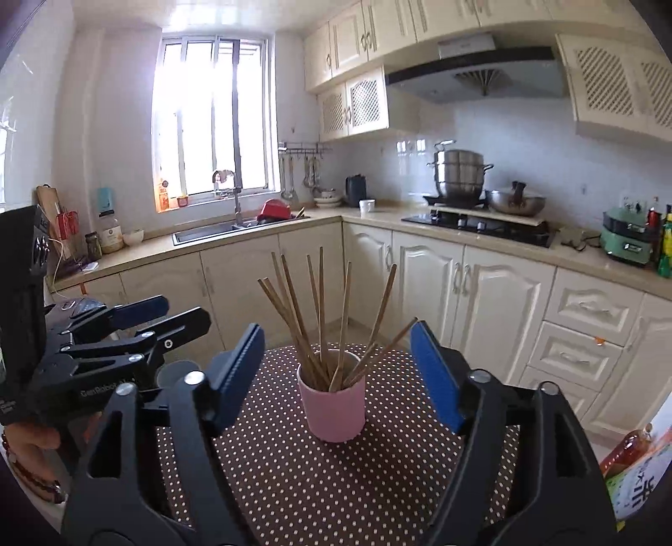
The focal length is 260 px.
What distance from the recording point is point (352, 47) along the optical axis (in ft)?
4.688

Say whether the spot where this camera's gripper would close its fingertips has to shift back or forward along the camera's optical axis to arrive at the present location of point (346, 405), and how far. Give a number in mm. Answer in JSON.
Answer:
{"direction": "forward", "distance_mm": 144}

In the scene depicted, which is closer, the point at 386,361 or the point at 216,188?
the point at 386,361

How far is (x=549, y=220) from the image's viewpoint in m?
1.146

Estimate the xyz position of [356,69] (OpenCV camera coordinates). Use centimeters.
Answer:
(14.0, -138.2, 150.3)

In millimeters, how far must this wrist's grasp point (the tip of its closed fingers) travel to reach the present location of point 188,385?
80

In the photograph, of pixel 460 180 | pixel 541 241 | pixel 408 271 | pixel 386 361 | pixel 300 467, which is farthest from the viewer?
pixel 408 271

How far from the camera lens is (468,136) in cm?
143.1

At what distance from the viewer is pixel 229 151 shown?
1779mm

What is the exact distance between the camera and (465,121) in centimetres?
140.9

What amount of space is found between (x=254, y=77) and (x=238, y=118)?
45.2 cm

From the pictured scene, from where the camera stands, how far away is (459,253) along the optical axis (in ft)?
3.513

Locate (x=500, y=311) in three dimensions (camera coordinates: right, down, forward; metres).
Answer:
(0.694, 0.210, 0.933)

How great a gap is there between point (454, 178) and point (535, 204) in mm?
431

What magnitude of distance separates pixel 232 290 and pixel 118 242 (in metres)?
0.822

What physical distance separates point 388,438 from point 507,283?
0.872 m

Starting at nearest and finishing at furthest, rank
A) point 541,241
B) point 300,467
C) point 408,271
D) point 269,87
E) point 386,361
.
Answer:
point 300,467 → point 386,361 → point 541,241 → point 408,271 → point 269,87

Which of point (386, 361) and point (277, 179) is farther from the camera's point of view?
point (277, 179)

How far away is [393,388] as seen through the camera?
392 millimetres

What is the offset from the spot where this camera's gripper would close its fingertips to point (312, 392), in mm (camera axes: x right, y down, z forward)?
(-28, 110, 137)

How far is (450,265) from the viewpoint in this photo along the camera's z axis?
113.1 centimetres

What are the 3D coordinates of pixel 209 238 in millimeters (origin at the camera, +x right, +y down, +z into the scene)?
(-654, -117, 1224)

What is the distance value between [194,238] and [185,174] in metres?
0.696

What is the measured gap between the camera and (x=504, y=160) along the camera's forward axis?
1.293m

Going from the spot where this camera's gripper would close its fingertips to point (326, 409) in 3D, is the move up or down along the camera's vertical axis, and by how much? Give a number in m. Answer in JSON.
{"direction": "down", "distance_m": 0.138}

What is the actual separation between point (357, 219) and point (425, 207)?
0.620 metres

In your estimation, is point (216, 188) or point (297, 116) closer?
point (216, 188)
